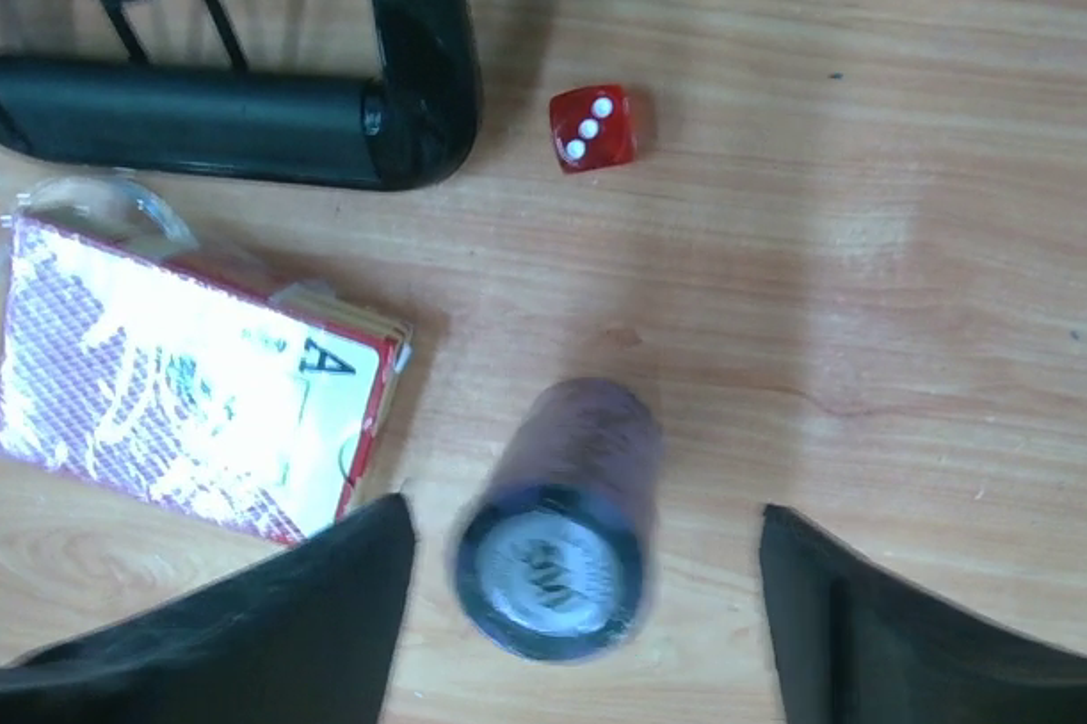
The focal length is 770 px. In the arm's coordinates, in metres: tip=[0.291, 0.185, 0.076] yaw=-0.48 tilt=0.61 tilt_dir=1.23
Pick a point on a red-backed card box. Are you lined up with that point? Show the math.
Red-backed card box: pixel (185, 418)
Where the gripper would land if it went straight down: (582, 514)
Error right in the picture ~ -0.106 m
Error up in the picture ~ 0.008 m
Picture right, in the arm's axes = (cos(yaw), sin(yaw)) = (cos(-0.48), sin(-0.48)) = (0.887, -0.462)
Picture up, in the arm's axes = (-sin(yaw), cos(yaw)) = (0.462, 0.887)
Move = error right * picture right + error up * picture up = -0.106 * (0.887, -0.462) + 0.008 * (0.462, 0.887) = (-0.090, 0.056) m
Target = tip + move = (0.291, 0.185) + (-0.090, 0.056) = (0.201, 0.241) m
Length of the move = sqrt((-0.090)**2 + 0.056**2) = 0.106 m
Lined up (within 0.02 m)? 0.106 >= 0.02, so no
